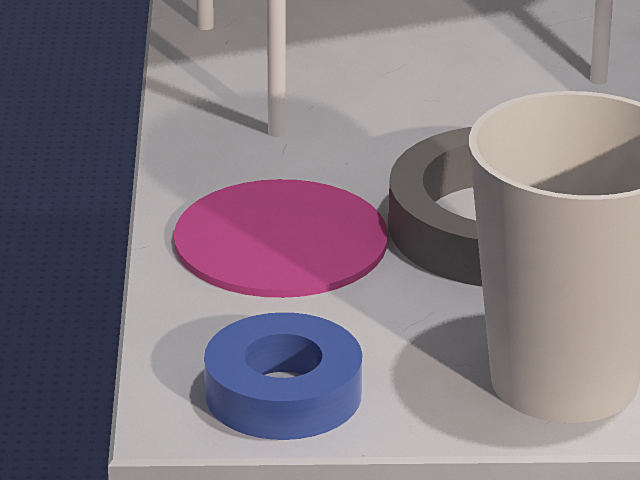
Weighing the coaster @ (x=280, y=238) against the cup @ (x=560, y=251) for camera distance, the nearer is the cup.
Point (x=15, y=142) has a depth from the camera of 111.8in.
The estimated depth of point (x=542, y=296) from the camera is 38.1in.
